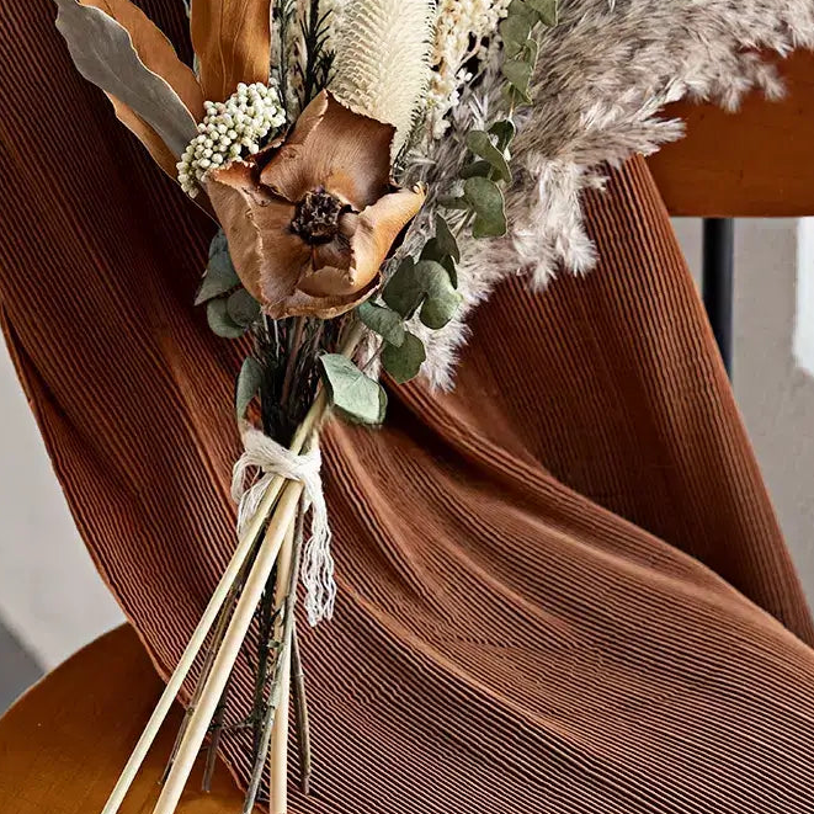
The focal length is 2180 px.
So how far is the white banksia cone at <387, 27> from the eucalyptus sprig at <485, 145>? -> About 0.063 metres
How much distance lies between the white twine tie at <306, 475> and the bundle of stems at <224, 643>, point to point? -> About 0.081 metres
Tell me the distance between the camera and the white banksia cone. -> About 0.871 metres
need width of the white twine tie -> About 0.037 metres
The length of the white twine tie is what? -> About 0.085 metres
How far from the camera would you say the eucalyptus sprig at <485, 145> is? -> About 0.884 metres
